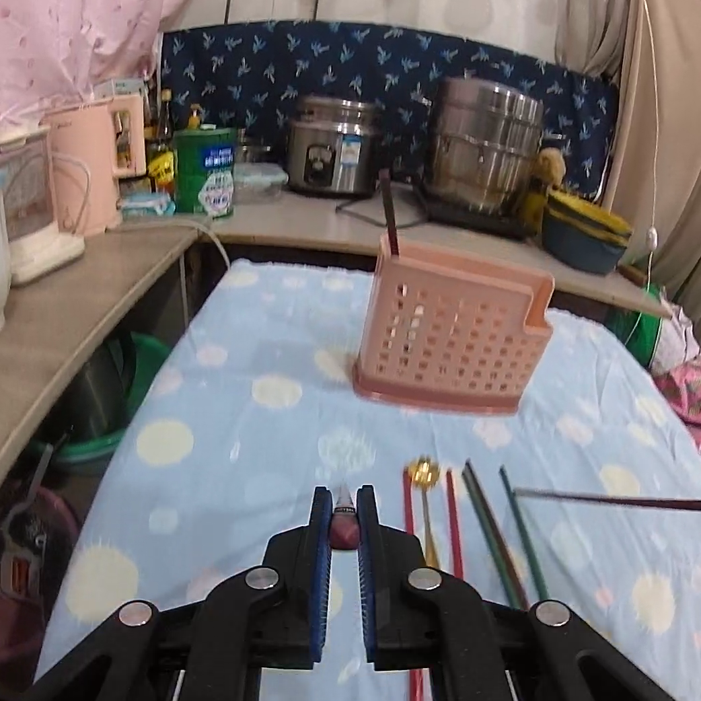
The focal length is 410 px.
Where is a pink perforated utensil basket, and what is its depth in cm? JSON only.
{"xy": [456, 334], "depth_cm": 36.3}
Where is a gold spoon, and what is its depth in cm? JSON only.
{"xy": [422, 471], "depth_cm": 33.6}
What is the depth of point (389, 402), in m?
0.409
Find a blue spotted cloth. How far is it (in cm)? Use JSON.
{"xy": [254, 416], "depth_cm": 36.9}
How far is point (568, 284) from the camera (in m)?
0.752
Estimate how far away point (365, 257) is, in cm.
74.1
